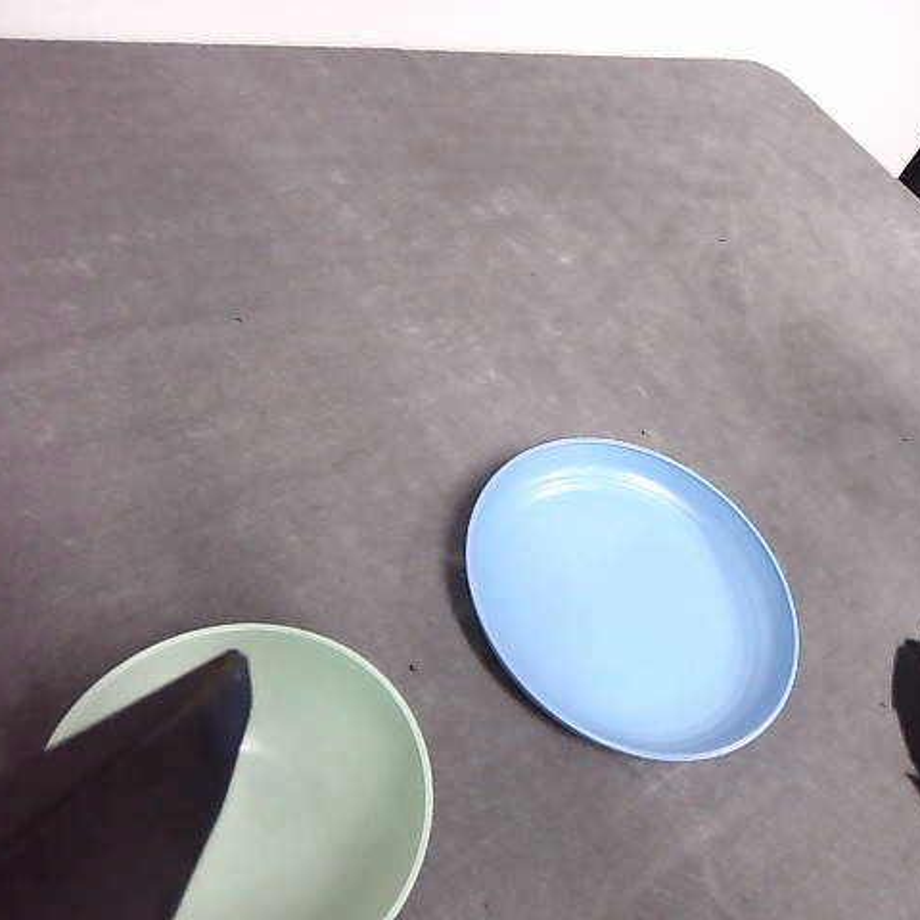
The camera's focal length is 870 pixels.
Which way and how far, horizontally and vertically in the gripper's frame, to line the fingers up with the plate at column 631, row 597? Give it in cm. Right: 3.1 centimetres; down: 17.6 centimetres
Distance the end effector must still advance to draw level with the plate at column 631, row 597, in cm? ~33.4 centimetres
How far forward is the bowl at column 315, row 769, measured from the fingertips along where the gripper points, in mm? ~194 millimetres
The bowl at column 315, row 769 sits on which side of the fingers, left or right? Left
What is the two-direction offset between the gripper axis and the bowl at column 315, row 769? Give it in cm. Left: 11.1 centimetres; down: 18.0 centimetres
